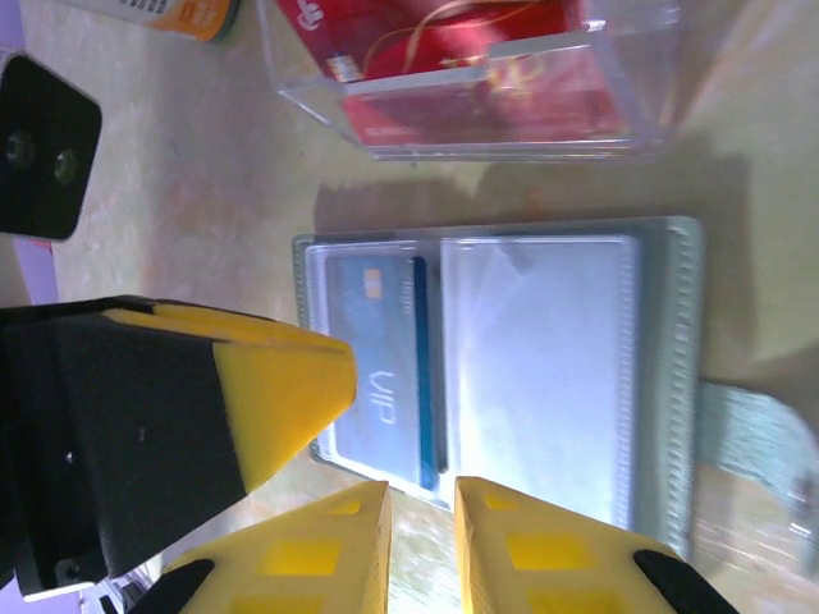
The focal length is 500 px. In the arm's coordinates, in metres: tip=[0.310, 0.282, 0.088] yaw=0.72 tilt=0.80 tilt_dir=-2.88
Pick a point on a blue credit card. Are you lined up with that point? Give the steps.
Blue credit card: at (376, 310)
Going straight down, the gripper lands at: (577, 414)
Gap right in the image ≈ -0.077 m
Gap up in the image ≈ 0.025 m
Image right, in the arm's axes = (cos(yaw), sin(yaw)) = (cos(0.72), sin(0.72)) = (0.752, 0.659)
Image up, in the arm's axes = (-sin(yaw), cos(yaw)) = (-0.659, 0.752)
Move = gap right × image right + gap up × image up = -0.077 × (0.752, 0.659) + 0.025 × (-0.659, 0.752) = (-0.074, -0.032) m
Target = tip + move = (0.310, 0.282) + (-0.074, -0.032) = (0.236, 0.250) m
Length of the move = √((-0.074)² + (-0.032)²) = 0.081 m
Lined up (within 0.02 m)? 0.081 ≥ 0.02, so no
